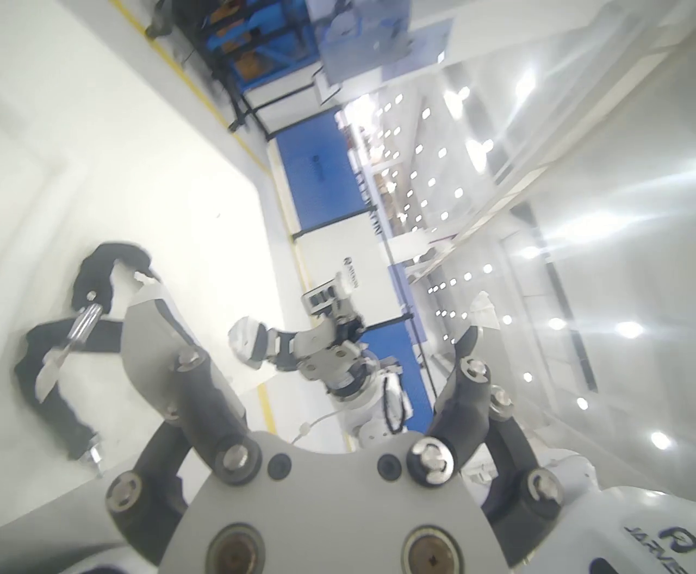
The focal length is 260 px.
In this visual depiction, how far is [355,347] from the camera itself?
0.974 feet

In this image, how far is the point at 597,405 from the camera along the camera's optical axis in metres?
4.08

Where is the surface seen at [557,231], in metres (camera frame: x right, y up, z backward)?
(3.800, 0.968, -4.347)

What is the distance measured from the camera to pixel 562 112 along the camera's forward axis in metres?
4.12

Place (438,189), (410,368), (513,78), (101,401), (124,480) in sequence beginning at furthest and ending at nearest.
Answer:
(438,189)
(513,78)
(410,368)
(101,401)
(124,480)

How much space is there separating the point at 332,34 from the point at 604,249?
460.6 centimetres

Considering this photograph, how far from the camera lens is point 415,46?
287.9 centimetres

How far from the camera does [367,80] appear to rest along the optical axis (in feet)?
10.15

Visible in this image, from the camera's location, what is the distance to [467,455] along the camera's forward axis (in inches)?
2.55

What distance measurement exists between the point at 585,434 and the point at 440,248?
4.71 meters

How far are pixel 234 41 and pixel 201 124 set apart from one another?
1.01m

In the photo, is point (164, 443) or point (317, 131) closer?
point (164, 443)

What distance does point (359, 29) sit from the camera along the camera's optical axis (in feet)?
6.72

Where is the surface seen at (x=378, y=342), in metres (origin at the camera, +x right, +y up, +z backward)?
(0.485, -0.665, -3.117)

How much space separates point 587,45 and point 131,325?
628.2 centimetres

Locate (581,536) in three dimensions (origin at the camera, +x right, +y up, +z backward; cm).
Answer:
(28.1, -28.9, -25.8)

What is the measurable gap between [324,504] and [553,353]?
6443 mm

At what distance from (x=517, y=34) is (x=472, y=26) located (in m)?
0.85

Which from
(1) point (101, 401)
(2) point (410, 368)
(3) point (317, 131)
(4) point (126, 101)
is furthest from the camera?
(3) point (317, 131)

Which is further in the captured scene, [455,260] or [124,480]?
[455,260]

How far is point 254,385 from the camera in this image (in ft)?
1.84

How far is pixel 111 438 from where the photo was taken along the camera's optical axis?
0.26 metres

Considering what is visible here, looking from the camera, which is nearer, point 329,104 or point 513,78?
point 329,104
